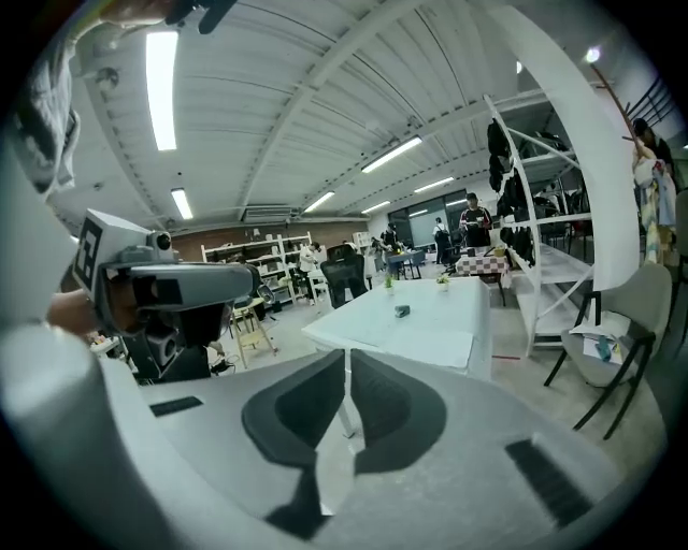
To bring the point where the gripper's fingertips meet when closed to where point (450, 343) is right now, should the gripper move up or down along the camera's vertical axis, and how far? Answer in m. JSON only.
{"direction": "down", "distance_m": 0.135}

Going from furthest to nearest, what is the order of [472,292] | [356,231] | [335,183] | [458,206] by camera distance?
[356,231]
[458,206]
[335,183]
[472,292]

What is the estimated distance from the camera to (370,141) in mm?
2416

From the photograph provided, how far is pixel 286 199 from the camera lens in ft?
13.732

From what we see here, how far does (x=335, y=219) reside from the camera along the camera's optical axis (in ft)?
17.859

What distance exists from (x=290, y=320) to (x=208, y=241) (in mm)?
3275

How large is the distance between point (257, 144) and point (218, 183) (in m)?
1.287

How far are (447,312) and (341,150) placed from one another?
3167 mm

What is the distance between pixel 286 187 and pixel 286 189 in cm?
11.5

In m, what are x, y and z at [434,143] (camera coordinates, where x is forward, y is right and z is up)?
(2.558, 1.816, 2.592)

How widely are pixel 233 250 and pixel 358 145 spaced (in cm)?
377.7

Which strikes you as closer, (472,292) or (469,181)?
(472,292)

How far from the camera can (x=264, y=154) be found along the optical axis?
194.1cm

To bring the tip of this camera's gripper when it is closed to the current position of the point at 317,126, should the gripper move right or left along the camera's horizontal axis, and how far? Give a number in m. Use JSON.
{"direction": "left", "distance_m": 0.402}

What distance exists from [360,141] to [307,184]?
5.714ft

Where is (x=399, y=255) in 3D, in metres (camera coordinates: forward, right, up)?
(4.008, 1.363, 0.376)

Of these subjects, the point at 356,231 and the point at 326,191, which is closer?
the point at 326,191

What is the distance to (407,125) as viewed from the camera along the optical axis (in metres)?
2.024

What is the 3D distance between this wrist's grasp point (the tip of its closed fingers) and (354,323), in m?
0.541

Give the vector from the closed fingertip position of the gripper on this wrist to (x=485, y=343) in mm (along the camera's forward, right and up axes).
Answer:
(224, 380, -144)

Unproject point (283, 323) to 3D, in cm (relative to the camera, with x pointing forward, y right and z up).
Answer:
(295.3, -122.6, -105.9)

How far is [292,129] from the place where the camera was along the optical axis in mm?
1810

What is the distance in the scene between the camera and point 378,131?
7.116ft

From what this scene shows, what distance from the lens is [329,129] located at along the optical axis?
1978 mm

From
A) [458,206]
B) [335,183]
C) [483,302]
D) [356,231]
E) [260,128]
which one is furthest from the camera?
[356,231]

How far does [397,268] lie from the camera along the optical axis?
4138 mm

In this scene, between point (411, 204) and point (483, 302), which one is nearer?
point (483, 302)
